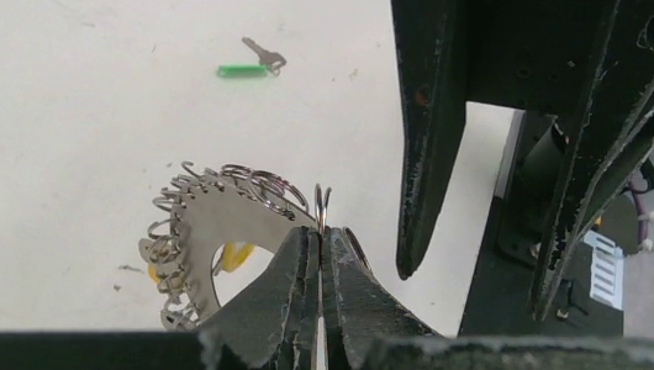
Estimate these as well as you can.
The estimated depth of point (411, 158) from the camera is six inches.
The estimated depth of point (86, 324) from the camera is fourteen inches.
The estimated depth of point (442, 169) from the camera is six inches.
The estimated depth of point (199, 11) from the camera is twenty-two inches.
The estimated depth of point (258, 109) from the camera is nineteen inches.
The estimated depth of point (83, 90) from the camera is eighteen inches.
